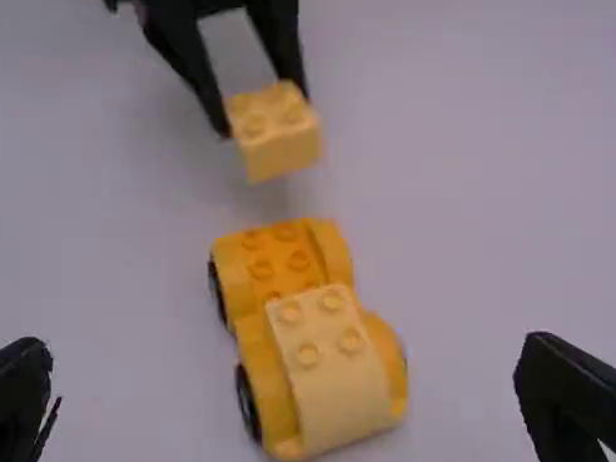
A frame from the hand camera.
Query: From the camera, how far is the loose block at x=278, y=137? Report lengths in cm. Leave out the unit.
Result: 18.8
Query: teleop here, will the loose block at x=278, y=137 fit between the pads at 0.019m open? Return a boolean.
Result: False
